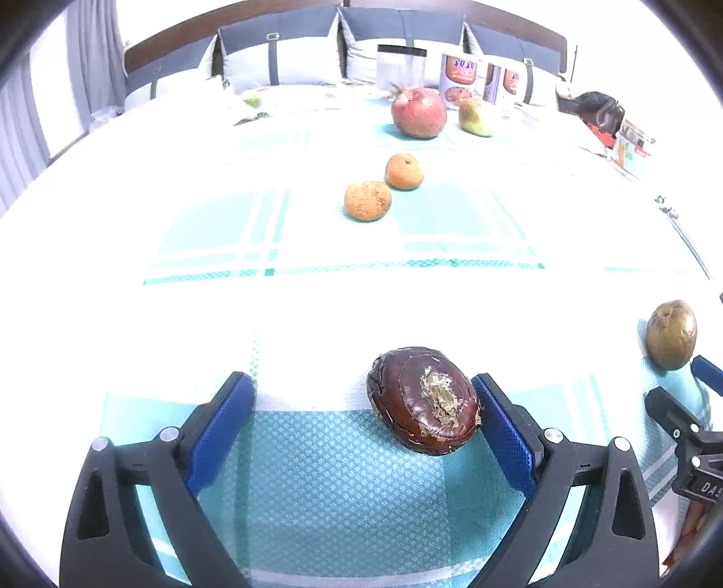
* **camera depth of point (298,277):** 152 millimetres
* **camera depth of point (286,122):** 345 millimetres
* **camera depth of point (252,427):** 102 millimetres
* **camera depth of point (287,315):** 136 millimetres
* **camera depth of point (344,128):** 310 millimetres
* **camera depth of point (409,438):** 81 millimetres
